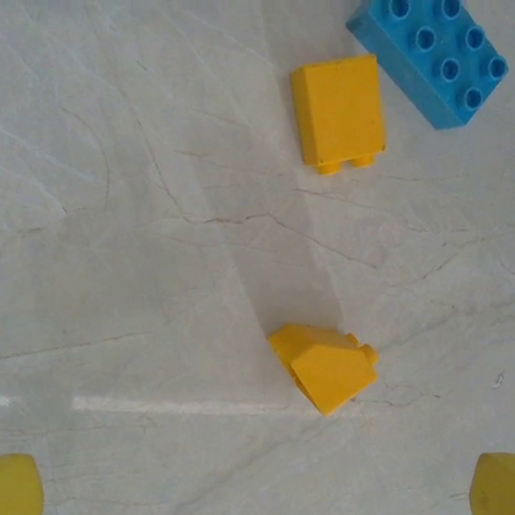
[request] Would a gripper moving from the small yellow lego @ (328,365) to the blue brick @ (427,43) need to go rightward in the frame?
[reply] Yes.
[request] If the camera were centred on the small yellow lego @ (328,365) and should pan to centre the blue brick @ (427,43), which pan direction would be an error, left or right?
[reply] Left.
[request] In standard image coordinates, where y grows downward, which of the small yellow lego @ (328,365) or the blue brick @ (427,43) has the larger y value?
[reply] The small yellow lego.
